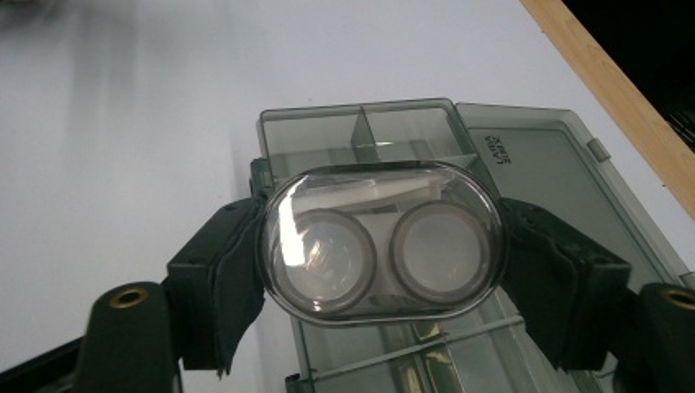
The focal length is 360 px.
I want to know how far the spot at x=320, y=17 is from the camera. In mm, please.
332 millimeters

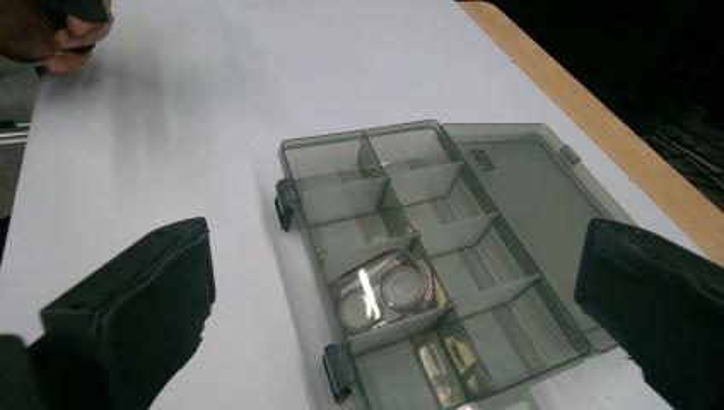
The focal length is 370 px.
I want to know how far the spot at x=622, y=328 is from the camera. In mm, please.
75 millimeters

